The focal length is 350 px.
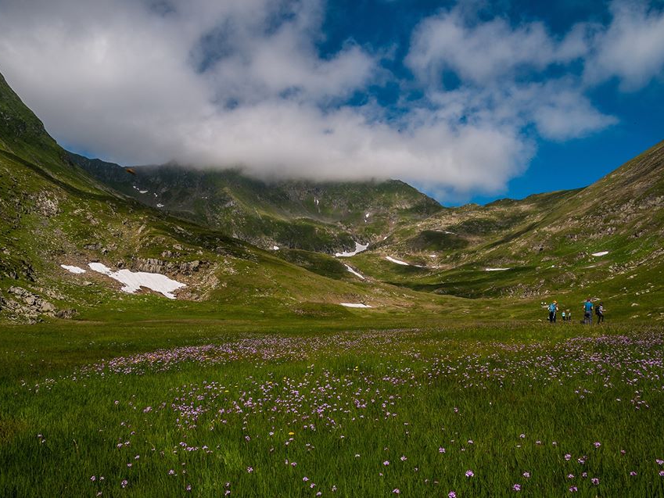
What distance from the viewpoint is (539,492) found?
3.98 meters

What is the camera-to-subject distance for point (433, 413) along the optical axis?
7397 mm

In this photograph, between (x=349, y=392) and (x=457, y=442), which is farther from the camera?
(x=349, y=392)

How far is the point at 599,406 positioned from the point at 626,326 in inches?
961

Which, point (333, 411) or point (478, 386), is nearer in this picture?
point (333, 411)

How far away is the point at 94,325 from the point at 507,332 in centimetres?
5852

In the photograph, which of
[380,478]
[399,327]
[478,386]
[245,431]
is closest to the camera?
[380,478]

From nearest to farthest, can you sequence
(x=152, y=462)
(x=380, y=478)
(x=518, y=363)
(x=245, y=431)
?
(x=380, y=478)
(x=152, y=462)
(x=245, y=431)
(x=518, y=363)

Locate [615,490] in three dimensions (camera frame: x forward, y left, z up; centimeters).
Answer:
(401, -331, -282)

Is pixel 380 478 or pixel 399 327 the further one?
pixel 399 327

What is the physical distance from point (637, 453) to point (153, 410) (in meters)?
9.41

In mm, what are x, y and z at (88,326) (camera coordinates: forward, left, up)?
(53275, 36248, -11648)

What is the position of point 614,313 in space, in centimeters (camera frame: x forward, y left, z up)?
(6628, -5431, -1258)

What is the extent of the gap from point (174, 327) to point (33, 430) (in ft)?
161

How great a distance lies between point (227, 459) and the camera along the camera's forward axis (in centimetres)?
551

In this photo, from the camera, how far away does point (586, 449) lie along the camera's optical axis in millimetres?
5196

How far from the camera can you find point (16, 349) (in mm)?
22724

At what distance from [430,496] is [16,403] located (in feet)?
35.1

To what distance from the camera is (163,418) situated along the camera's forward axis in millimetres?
7959

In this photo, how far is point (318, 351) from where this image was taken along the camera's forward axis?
18949 mm

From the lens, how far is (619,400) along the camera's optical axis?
7481mm

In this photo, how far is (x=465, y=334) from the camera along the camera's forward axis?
2537 cm

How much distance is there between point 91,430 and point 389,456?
6.00 m
